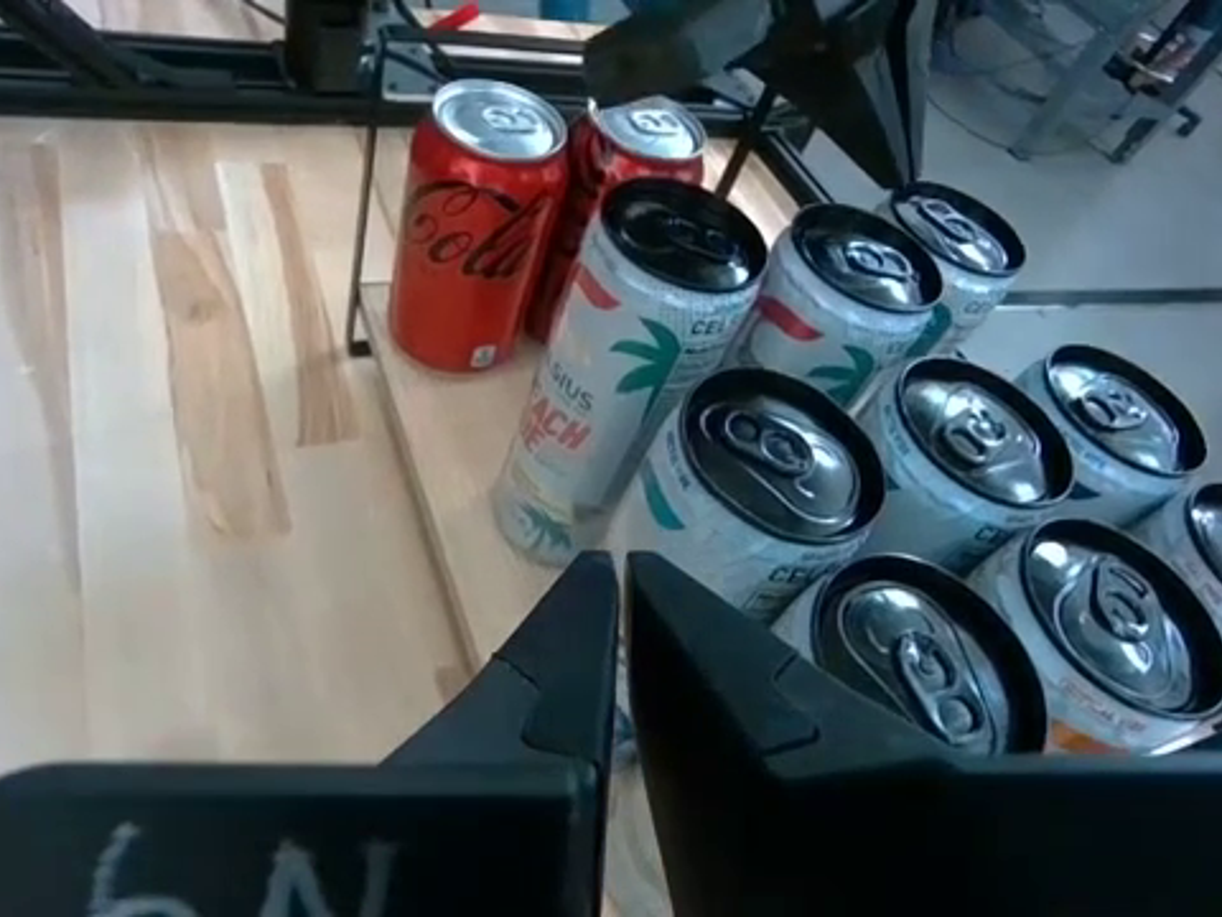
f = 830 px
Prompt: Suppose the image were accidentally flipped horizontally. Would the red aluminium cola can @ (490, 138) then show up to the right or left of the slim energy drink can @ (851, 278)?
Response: right

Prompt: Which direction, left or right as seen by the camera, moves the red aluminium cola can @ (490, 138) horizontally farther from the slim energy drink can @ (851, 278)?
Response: left

